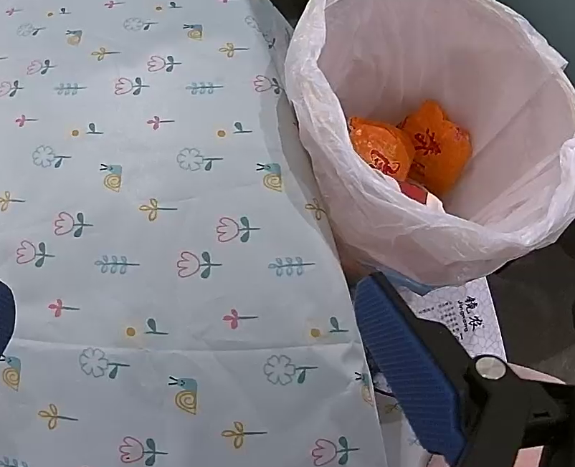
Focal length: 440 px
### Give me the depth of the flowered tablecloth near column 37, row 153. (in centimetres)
25.5 centimeters

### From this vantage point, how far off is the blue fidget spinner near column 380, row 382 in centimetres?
I can't see the blue fidget spinner here.

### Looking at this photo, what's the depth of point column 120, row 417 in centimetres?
20.8 centimeters

